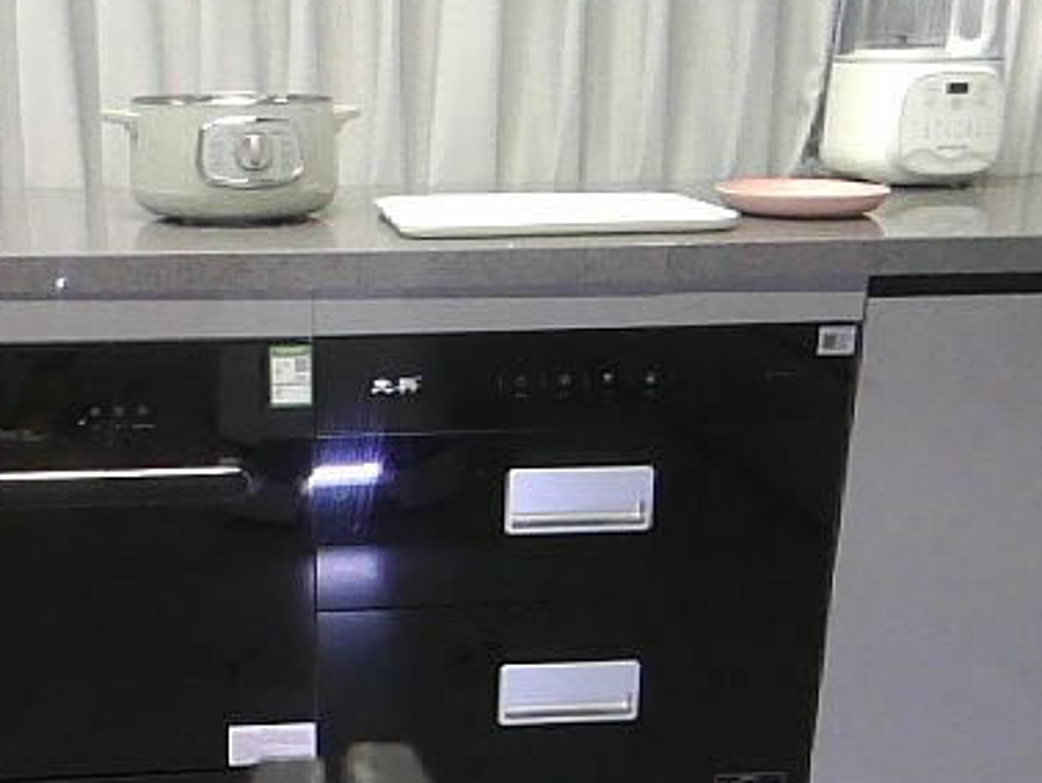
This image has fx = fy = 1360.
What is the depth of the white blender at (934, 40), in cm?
185.5
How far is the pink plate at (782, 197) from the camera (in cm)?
148.5
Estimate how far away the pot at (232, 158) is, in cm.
155.3
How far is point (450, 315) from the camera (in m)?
1.424
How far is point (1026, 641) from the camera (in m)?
1.610
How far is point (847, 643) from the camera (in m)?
1.593
